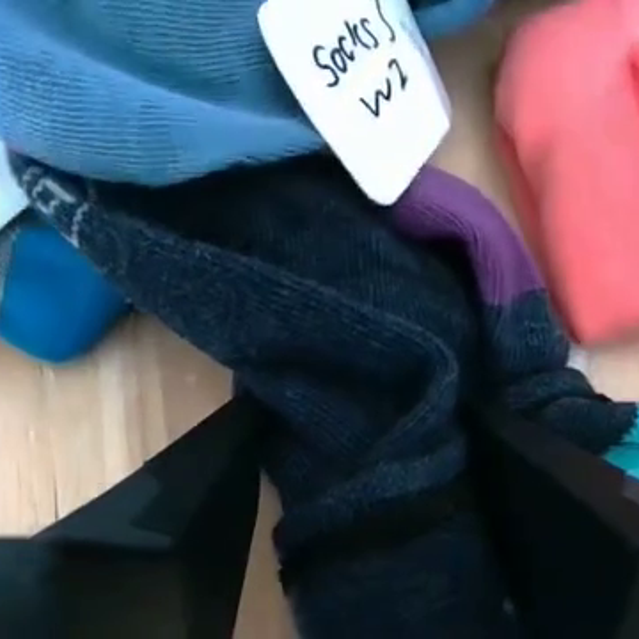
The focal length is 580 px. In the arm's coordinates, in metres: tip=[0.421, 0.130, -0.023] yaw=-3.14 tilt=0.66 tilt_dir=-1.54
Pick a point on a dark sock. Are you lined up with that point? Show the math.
Dark sock: at (345, 338)
Where the gripper would land, going straight down: (370, 422)
Gap right in the picture ≈ -0.006 m
Gap up in the picture ≈ 0.010 m
Picture right, in the arm's axes = (cos(yaw), sin(yaw)) = (cos(-3.14), sin(-3.14)) = (-1.000, -0.002)
Picture up, in the arm's axes = (-sin(yaw), cos(yaw)) = (0.002, -1.000)
Move = gap right × picture right + gap up × picture up = -0.006 × (-1.000, -0.002) + 0.010 × (0.002, -1.000) = (0.006, -0.010) m
New position = tip + move = (0.421, 0.130) + (0.006, -0.010) = (0.427, 0.120) m
Distance to move = √(0.006² + (-0.010)²) = 0.012 m
Lined up (within 0.02 m)? 0.012 < 0.02, so yes
